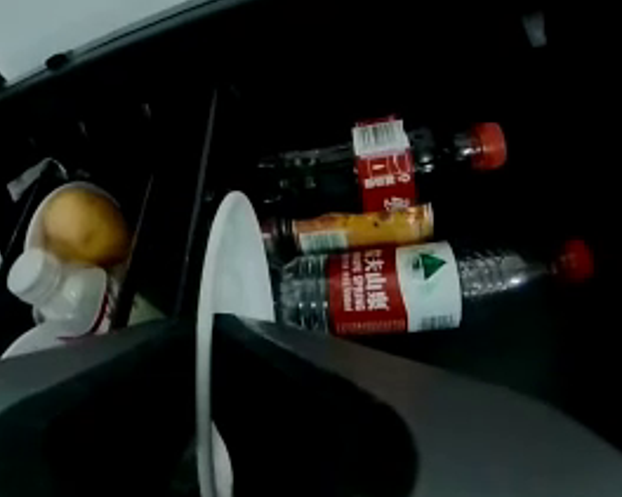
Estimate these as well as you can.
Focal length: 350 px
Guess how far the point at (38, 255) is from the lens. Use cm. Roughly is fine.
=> 22
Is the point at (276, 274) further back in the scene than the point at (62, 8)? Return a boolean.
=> False
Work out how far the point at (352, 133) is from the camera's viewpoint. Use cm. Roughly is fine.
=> 22
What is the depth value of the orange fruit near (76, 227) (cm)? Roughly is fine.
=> 25
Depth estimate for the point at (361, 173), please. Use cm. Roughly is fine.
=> 22
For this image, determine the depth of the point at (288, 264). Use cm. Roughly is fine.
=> 29
